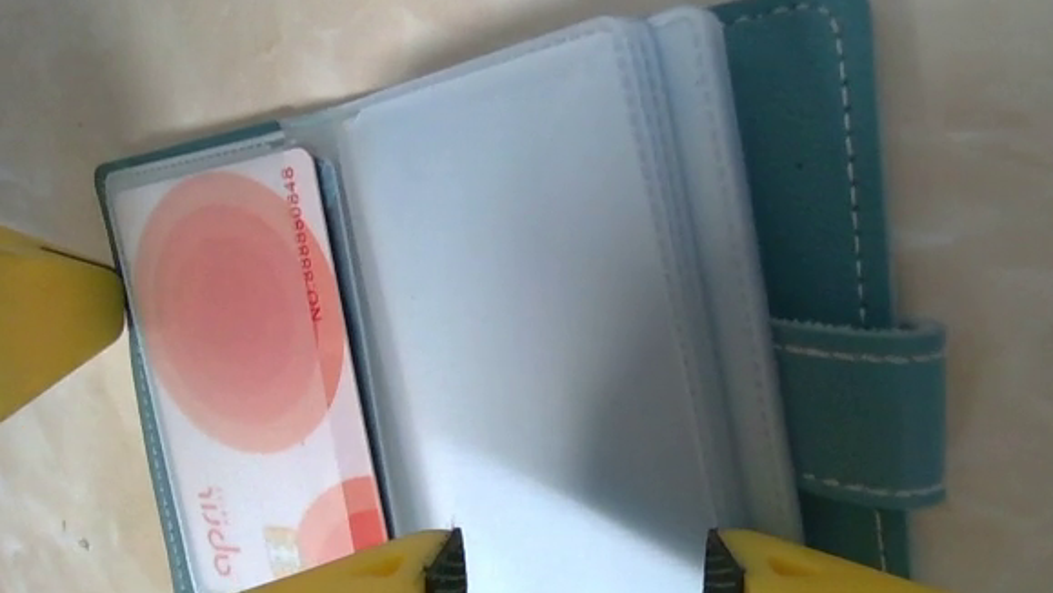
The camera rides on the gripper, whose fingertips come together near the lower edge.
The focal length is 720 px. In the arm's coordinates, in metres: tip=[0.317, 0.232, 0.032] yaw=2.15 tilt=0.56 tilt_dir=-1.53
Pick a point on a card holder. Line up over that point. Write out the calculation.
Card holder: at (801, 124)
Going straight down, the gripper lands at: (616, 535)
Error right in the image ≈ 0.022 m
Error up in the image ≈ 0.056 m
Image right, in the arm's axes = (cos(yaw), sin(yaw)) = (cos(2.15), sin(2.15)) = (-0.547, 0.837)
Image up, in the arm's axes = (-sin(yaw), cos(yaw)) = (-0.837, -0.547)
Move = error right · image right + error up · image up = 0.022 · (-0.547, 0.837) + 0.056 · (-0.837, -0.547) = (-0.059, -0.012) m
Goal = tip + move = (0.317, 0.232) + (-0.059, -0.012) = (0.258, 0.220) m
Length of the move = √((-0.059)² + (-0.012)²) = 0.060 m
Already lined up (within 0.02 m)? 0.060 ≥ 0.02, so no
